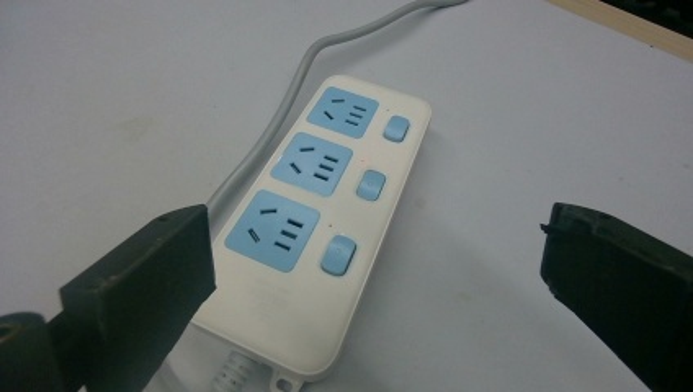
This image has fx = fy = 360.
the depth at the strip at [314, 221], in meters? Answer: About 0.167 meters from the camera.
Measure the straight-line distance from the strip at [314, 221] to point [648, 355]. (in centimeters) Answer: Roughly 12.5 centimeters in a straight line.
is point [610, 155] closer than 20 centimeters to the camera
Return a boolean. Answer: False
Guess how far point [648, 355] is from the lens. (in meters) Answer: Approximately 0.068 meters.
